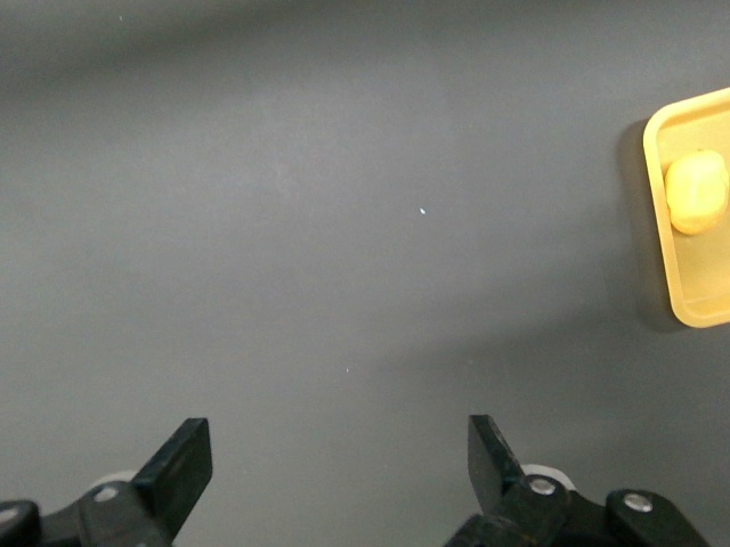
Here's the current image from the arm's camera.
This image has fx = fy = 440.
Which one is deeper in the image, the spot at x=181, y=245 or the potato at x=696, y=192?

the spot at x=181, y=245

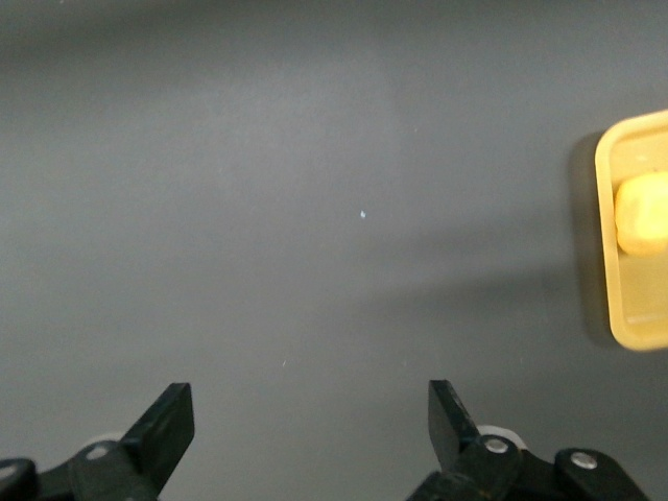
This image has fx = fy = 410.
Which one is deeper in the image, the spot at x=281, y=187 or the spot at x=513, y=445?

the spot at x=281, y=187

